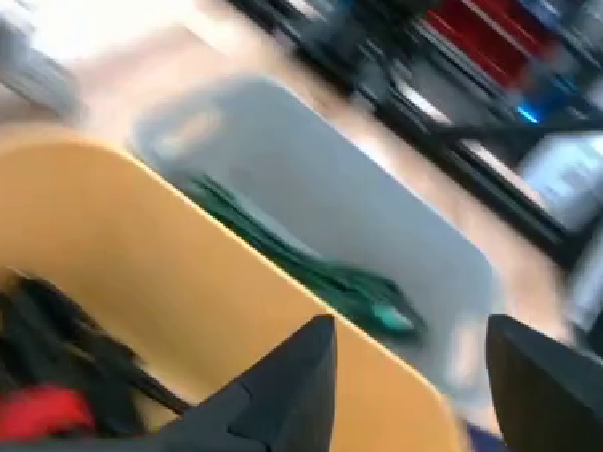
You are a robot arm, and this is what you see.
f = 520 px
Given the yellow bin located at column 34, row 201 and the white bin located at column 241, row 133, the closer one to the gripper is the yellow bin.
